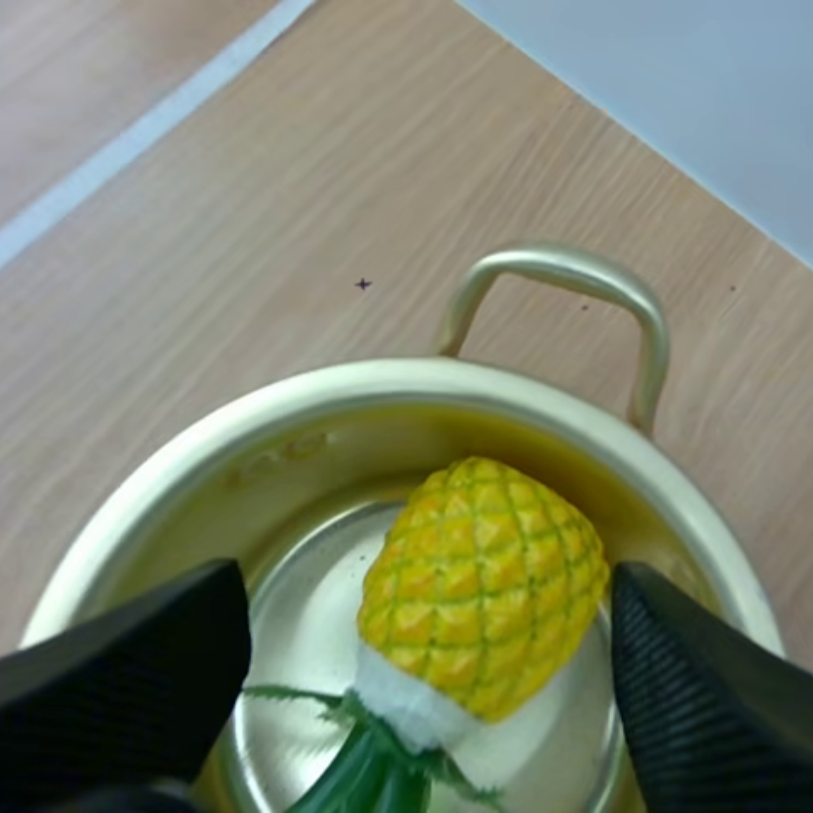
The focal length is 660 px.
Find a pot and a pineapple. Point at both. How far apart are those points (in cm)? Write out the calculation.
Pot: at (290, 481), depth ≈ 17.8 cm
Pineapple: at (486, 580), depth ≈ 14.8 cm
Offset across the image ≈ 5.7 cm
Depth offset = 17.8 - 14.8 = 3.0 cm
Total distance = sqrt(offset across the image^2 + depth offset^2) = sqrt(5.7^2 + 3.0^2) = 6.4 cm
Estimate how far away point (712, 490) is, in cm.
22.1
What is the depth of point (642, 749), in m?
0.094
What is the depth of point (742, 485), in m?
0.223
